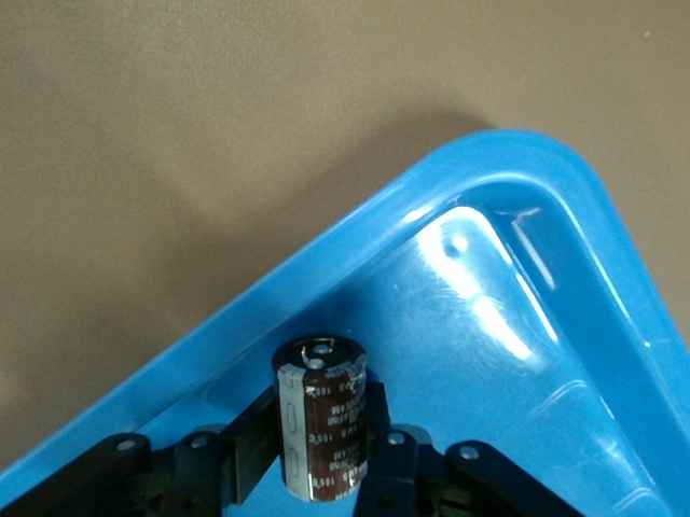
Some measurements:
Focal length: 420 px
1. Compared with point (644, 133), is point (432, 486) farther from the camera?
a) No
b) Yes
a)
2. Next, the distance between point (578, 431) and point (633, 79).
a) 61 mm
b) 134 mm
b)
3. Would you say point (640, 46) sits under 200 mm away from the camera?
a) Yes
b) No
a)
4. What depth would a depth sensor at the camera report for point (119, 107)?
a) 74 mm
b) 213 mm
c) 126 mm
c)
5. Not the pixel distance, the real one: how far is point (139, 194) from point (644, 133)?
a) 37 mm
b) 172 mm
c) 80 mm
b)
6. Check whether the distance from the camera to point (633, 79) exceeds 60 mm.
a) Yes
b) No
a)
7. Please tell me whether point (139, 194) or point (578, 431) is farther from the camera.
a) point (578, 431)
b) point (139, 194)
a)
